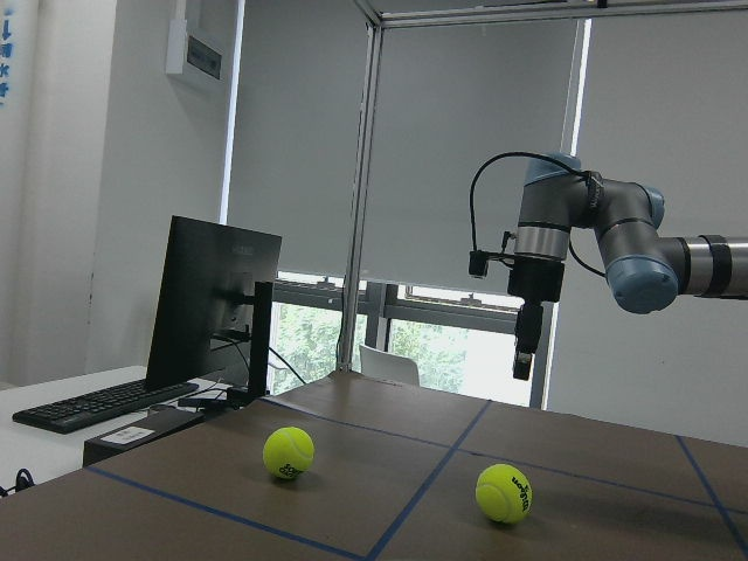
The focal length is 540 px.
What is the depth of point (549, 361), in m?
2.361
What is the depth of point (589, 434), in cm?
110.2
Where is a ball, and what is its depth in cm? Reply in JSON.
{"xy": [503, 487], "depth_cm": 65.7}
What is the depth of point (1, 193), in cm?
216.6
